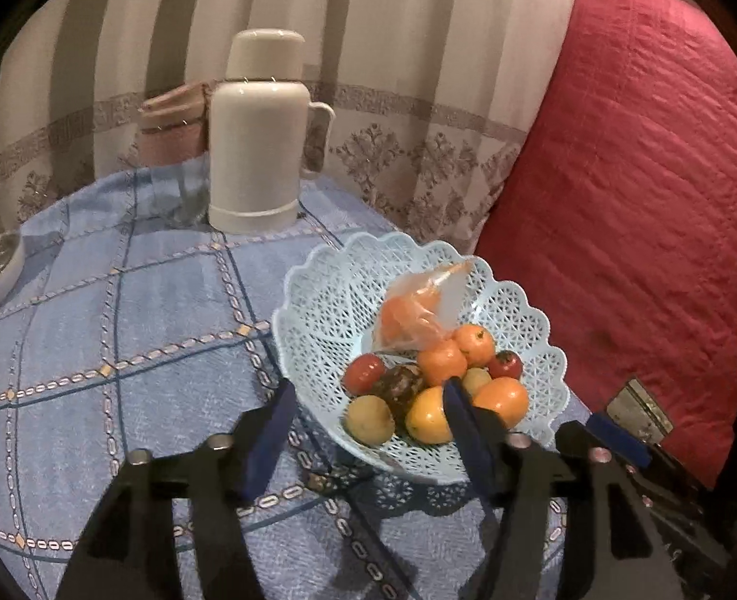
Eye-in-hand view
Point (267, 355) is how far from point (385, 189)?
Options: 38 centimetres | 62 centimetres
62 centimetres

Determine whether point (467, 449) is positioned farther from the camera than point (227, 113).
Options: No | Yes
No

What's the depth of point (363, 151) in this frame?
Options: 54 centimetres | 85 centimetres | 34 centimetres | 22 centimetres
54 centimetres

